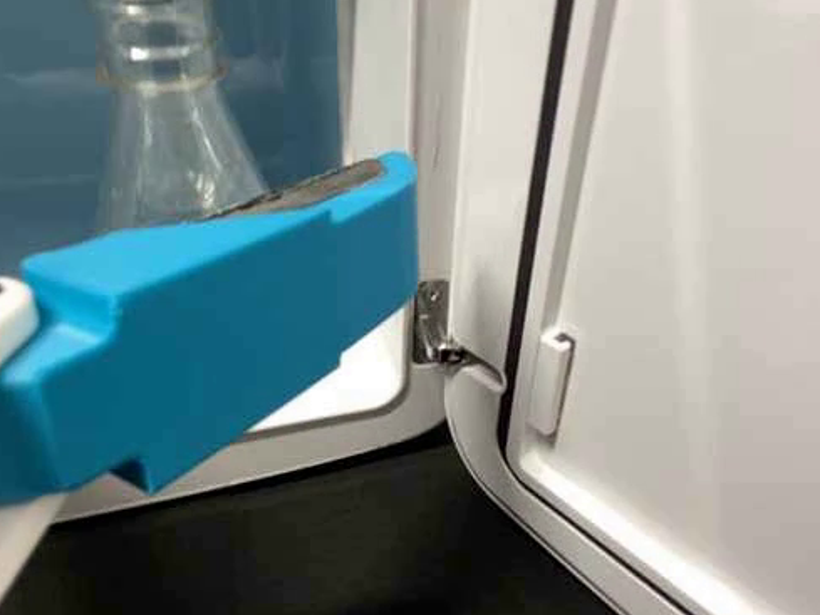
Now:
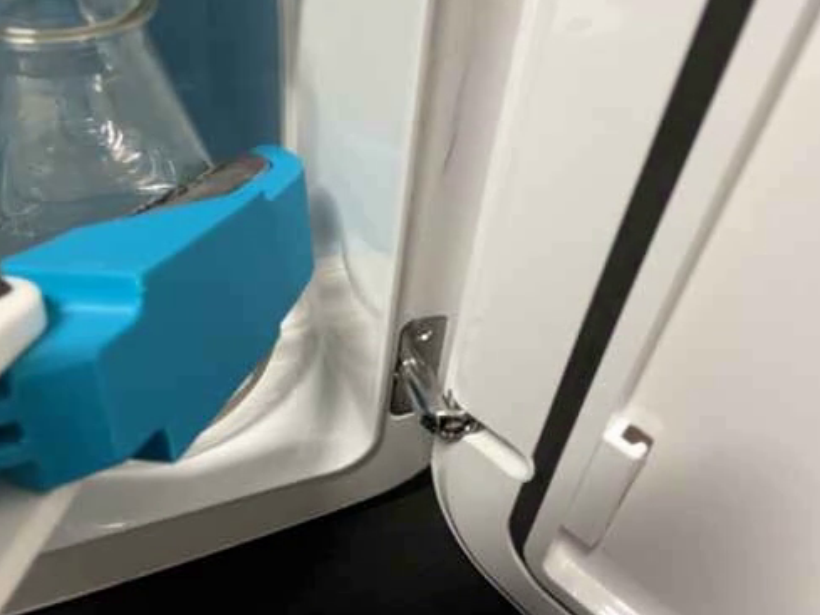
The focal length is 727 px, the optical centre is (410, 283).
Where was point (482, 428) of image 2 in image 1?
[472, 358]
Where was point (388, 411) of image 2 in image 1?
[411, 359]
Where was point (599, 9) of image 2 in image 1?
[504, 54]
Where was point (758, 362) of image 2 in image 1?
[621, 266]
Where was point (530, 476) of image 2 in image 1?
[505, 388]
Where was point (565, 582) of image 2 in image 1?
[534, 471]
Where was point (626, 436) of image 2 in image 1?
[557, 338]
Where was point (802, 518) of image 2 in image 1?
[665, 376]
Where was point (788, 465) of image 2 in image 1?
[650, 337]
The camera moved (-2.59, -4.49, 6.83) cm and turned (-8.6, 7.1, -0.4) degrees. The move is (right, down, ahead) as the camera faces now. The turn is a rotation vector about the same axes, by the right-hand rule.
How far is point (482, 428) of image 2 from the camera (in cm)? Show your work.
In image 1: (472, 358)
Lens distortion: small
Corrected for the turn = (472, 358) rotated by (8.6, -7.1, 0.4) degrees = (381, 249)
Parallax in y = 249 - 428 = -179 px
Pixels from centre = 249 - 283 = -34 px
Depth = (focal length × move down - pixels from centre × move ahead) / parallax = (727 × (-4.49) - (-34) × 6.83) / (-179) = (-3264.23 - (-232.22)) / (-179) = -3032.01 / (-179) = 16.9 cm
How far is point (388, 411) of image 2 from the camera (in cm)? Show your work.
In image 1: (411, 359)
Lens distortion: small
Corrected for the turn = (411, 359) rotated by (8.6, -7.1, 0.4) degrees = (320, 249)
Parallax in y = 249 - 411 = -162 px
Pixels from centre = 249 - 283 = -34 px
Depth = (focal length × move down - pixels from centre × move ahead) / parallax = (727 × (-4.49) - (-34) × 6.83) / (-162) = (-3264.23 - (-232.22)) / (-162) = -3032.01 / (-162) = 18.7 cm
